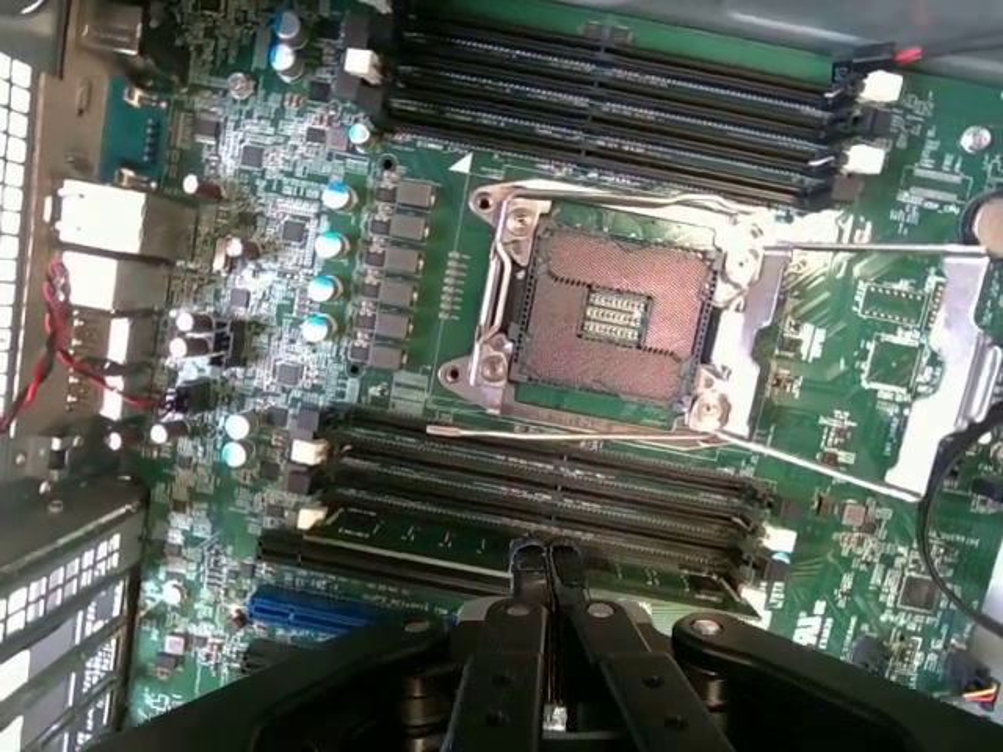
### Which direction, left or right, would you tug the end latches to get it farther from the middle of the image?
right

### From the camera's view, the end latches is on which side of the empty processor socket: right or left?
right

### If the items were listed from top to bottom as they appear in the image, would the end latches come before the empty processor socket?
no

